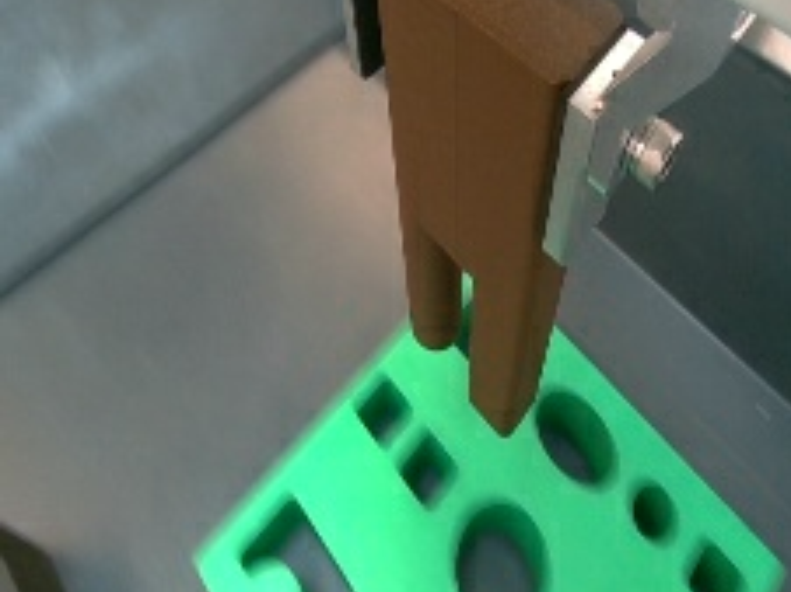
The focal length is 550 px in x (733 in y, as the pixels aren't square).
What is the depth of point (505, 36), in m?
0.11
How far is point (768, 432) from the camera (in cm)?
39.9
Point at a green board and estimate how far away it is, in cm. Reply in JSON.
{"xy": [351, 523], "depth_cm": 31.8}
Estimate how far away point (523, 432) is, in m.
0.34
